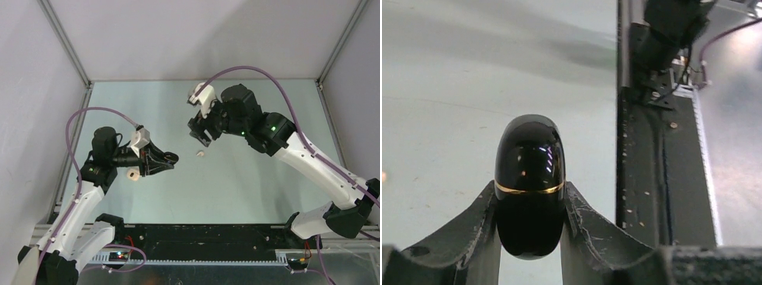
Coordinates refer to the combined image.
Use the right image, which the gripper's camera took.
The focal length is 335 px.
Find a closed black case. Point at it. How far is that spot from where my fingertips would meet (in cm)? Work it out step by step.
Where the fingertips would meet: pixel (533, 189), depth ≈ 14.9 cm
Closed black case: pixel (530, 150), depth ≈ 10.1 cm
Ahead = object depth - fingertip depth = 10.1 - 14.9 = -4.8 cm
Right of the fingertips ≈ 0.0 cm
Down from the fingertips ≈ -1.8 cm
Straight-line distance = √(ahead² + right² + down²) = √((-4.8)² + 0.0² + (-1.8)²) = 5.1 cm
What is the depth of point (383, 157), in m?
0.40
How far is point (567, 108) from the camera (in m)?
0.49
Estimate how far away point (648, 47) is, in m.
0.53
